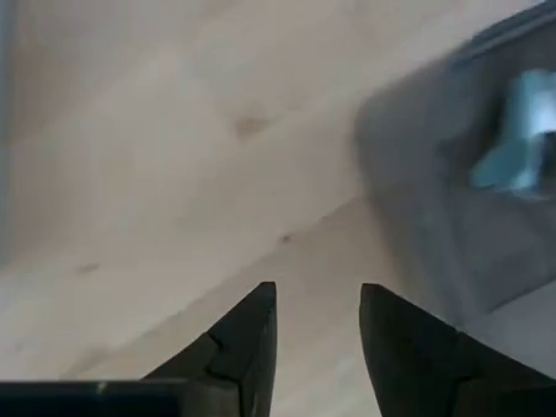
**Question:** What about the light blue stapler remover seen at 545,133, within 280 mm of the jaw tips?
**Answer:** Yes

